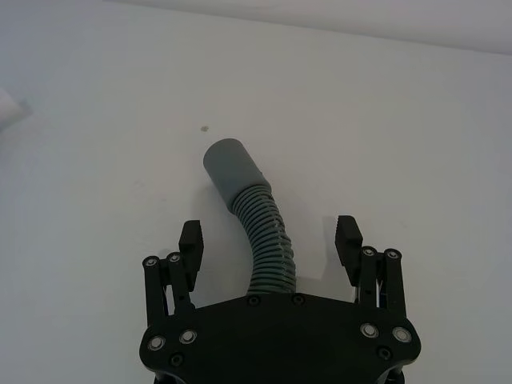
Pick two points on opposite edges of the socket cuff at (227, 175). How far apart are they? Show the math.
Real span ~ 2.5 cm
Opposite edges: (214, 183), (252, 161)
Span in pixels = sqrt((252 - 214)**2 + (183 - 161)**2) = 44 px
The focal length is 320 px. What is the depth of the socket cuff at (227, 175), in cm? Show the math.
Distance = focal length * real span / span in pixels = 320 * 2.5 / 44 = 18.2 cm
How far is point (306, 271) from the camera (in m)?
0.17
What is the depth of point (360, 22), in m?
0.31
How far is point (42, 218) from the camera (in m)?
0.18
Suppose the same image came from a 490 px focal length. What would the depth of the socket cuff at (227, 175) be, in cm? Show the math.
Distance = focal length * real span / span in pixels = 490 * 2.5 / 44 = 27.8 cm
